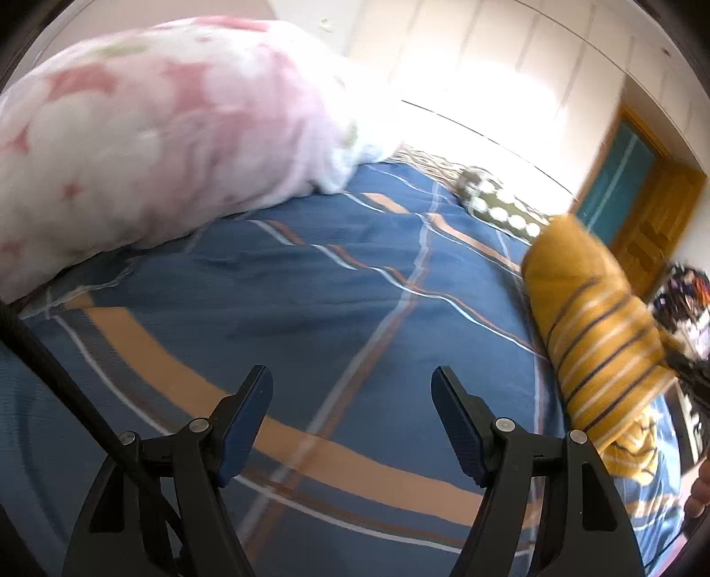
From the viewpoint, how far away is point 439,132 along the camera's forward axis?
1664 mm

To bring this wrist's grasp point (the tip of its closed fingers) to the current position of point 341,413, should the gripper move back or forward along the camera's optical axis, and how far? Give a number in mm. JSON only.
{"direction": "forward", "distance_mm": 25}

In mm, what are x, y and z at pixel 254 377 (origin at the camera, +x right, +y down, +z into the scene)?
(-38, 30, 97)

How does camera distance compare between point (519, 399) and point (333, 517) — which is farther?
point (519, 399)

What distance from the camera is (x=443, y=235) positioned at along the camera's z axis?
0.41 metres

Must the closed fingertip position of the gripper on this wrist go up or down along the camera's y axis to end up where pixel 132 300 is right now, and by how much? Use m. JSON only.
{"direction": "up", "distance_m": 0.033}

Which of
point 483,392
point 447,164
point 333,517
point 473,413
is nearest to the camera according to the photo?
point 473,413

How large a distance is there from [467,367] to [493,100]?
2.08 metres

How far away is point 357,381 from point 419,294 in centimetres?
12.5

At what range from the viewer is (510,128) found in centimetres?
145.4

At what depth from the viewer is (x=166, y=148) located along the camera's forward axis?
123mm

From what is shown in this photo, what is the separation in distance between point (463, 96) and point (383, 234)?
1909 millimetres

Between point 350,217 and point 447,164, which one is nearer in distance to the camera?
point 350,217

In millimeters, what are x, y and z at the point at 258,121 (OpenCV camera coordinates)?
(-78, -147, 183)

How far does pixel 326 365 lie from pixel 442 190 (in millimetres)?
582

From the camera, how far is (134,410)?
0.10 metres

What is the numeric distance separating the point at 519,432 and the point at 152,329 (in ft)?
0.66

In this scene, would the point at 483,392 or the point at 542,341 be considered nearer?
the point at 483,392

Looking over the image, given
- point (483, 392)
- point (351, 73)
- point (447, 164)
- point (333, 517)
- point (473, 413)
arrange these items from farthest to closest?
point (447, 164) → point (351, 73) → point (483, 392) → point (333, 517) → point (473, 413)

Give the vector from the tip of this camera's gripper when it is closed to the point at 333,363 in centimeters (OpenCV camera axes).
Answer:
(-1.2, 0.9, 5.1)

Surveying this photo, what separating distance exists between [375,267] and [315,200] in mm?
146

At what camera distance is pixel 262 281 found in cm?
21.1

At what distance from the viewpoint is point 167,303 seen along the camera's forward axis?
0.537 feet

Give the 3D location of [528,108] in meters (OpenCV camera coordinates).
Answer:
(1.263, -1.370, 1.295)

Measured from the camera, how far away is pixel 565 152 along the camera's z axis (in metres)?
1.36

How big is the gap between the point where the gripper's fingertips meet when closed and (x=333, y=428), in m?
0.05

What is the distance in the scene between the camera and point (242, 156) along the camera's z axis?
0.636 feet
